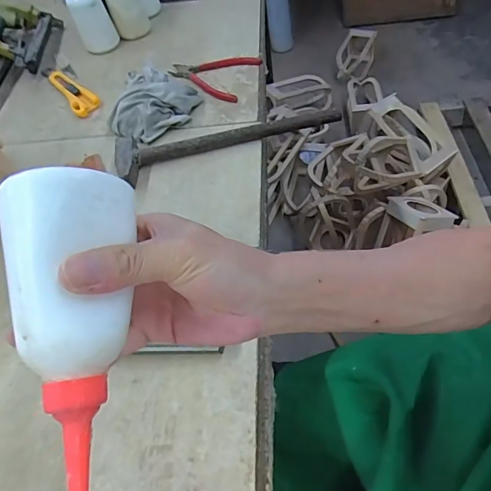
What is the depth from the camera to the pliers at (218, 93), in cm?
70.1
